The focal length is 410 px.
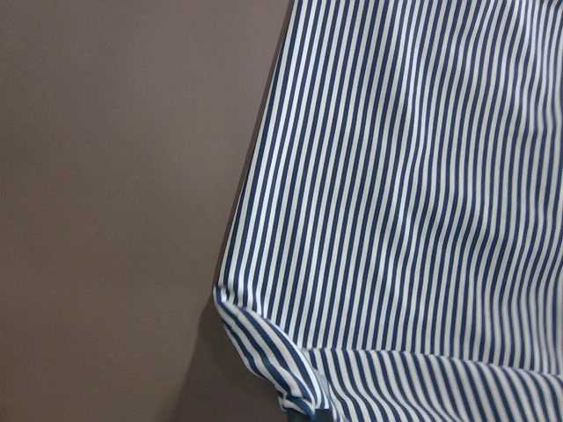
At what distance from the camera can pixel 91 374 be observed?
237mm

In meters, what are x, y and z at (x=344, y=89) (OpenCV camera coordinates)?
(0.042, -0.084, 0.277)

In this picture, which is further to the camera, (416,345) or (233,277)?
(416,345)

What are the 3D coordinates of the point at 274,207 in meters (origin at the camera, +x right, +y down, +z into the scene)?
(-0.004, -0.004, 0.261)

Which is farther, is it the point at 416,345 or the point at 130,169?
the point at 416,345

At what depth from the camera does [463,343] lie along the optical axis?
0.28m

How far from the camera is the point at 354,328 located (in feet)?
0.88

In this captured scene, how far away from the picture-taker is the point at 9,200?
0.778ft

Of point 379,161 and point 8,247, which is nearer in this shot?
point 8,247

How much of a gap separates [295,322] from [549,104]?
24.8cm

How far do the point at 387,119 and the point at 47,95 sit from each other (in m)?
0.22

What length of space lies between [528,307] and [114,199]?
0.951 ft

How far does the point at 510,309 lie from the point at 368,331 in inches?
4.22

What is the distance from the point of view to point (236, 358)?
0.25 meters

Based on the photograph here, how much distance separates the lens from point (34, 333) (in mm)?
234

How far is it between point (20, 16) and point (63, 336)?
0.19 metres

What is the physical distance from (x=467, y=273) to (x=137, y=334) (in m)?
0.22

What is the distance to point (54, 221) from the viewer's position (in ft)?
0.79

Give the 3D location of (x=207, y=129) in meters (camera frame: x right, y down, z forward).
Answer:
(-0.047, -0.053, 0.256)

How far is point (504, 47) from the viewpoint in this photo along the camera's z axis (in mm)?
304

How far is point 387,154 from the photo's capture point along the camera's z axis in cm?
27.9
